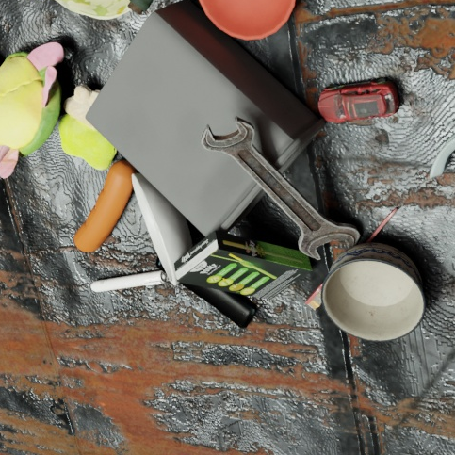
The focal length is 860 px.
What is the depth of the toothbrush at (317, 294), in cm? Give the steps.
Edges: (395, 206), (311, 308)
Actual span across the view ~ 15.6 cm
Apparent span = sqrt((395 - 311)**2 + (308 - 206)**2) = 132 px
Depth = focal length * actual span / apparent span = 860 * 15.6 / 132 = 101.6 cm
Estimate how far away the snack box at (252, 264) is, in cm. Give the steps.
Edges: (184, 255), (298, 276)
Actual span across the view ~ 13.9 cm
Apparent span = sqrt((298 - 184)**2 + (276 - 255)**2) = 116 px
Depth = focal length * actual span / apparent span = 860 * 13.9 / 116 = 103.1 cm
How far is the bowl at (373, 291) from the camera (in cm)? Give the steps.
Edges: (321, 294), (423, 294)
Actual span across the view ~ 11.7 cm
Apparent span = 423 - 321 = 102 px
Depth = focal length * actual span / apparent span = 860 * 11.7 / 102 = 98.6 cm
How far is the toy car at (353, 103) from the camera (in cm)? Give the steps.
Edges: (317, 107), (399, 95)
Actual span across the view ~ 9.0 cm
Apparent span = sqrt((399 - 317)**2 + (107 - 95)**2) = 83 px
Depth = focal length * actual span / apparent span = 860 * 9.0 / 83 = 93.3 cm
